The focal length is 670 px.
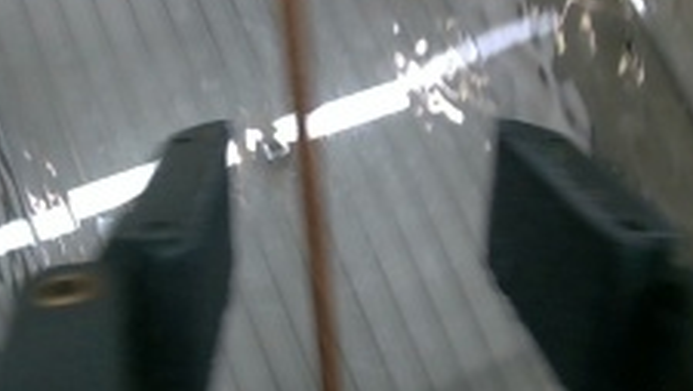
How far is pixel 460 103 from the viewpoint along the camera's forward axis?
0.718 ft

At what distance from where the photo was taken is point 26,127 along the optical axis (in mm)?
196

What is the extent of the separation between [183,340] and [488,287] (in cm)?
14.9

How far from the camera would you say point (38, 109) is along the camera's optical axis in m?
0.20

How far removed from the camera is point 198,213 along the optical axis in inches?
3.11

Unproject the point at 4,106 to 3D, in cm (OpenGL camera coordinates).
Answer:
(-10.4, 2.7, -19.5)

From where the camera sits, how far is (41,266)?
0.19 meters

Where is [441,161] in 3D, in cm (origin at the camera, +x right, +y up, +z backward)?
(3.0, 1.1, -21.5)

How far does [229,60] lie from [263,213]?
0.05m

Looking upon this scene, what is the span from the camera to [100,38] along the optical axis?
0.20m

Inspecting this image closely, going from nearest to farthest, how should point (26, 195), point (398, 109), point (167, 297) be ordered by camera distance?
point (167, 297) < point (26, 195) < point (398, 109)

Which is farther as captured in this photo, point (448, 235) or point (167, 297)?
point (448, 235)

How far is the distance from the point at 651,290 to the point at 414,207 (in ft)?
0.45

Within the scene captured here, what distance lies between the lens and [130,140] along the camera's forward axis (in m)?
0.20

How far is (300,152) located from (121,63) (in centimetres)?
6.3

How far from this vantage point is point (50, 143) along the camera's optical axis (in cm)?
19.6

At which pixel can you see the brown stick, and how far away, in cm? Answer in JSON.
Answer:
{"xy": [303, 127], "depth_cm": 20.9}
